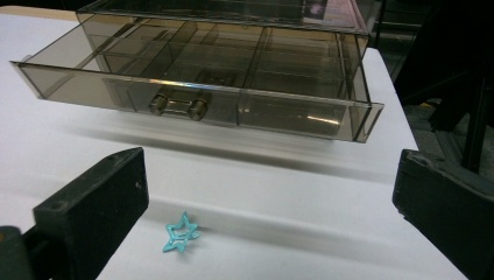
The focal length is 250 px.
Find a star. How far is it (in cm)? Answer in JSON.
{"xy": [178, 233], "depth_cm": 18.1}
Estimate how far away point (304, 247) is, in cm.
17.6
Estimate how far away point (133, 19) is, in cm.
20.8
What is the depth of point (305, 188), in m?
0.211
